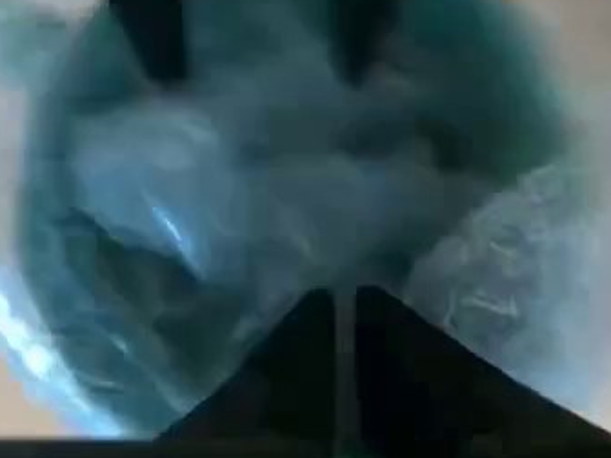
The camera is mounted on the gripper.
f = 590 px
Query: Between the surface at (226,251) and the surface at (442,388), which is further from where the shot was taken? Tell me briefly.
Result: The surface at (226,251) is more distant.
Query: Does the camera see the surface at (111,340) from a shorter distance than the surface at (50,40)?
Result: yes
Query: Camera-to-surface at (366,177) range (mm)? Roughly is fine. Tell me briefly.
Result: Roughly 103 millimetres.
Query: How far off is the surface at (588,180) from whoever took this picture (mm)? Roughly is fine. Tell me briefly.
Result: Estimated at 188 millimetres.
